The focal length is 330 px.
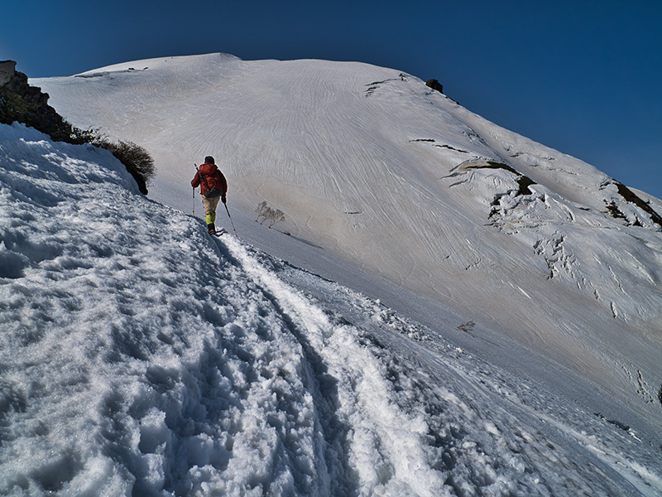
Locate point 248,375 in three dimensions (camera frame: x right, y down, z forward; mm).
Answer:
(-762, 1176, 3027)

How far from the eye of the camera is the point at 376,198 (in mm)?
18420

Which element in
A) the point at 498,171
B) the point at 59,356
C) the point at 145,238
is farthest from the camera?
the point at 498,171

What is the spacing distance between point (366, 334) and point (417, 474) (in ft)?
7.10

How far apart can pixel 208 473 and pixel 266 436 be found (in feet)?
1.60

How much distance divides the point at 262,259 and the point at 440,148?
19489mm

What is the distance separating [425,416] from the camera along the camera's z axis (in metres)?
3.18

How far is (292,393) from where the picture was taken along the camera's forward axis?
3.01 m

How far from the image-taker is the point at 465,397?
397cm

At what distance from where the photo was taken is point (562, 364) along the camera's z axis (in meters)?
10.7

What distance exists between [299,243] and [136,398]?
10833 mm

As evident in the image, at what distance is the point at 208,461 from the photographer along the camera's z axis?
213 cm

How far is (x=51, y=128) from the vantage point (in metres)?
8.57

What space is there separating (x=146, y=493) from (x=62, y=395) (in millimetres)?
760

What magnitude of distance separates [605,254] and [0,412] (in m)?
21.1

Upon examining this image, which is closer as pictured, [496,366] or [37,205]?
[37,205]

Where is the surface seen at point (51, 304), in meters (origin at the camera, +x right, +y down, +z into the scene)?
(-2.14, 0.43, 2.50)

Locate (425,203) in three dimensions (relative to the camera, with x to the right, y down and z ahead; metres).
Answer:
(5.27, -2.50, 18.25)

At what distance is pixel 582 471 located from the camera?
323 cm

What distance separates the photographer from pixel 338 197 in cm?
1811

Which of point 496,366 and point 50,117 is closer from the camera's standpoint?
point 496,366

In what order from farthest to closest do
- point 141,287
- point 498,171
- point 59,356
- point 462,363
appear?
point 498,171 → point 462,363 → point 141,287 → point 59,356

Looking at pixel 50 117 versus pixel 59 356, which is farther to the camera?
pixel 50 117
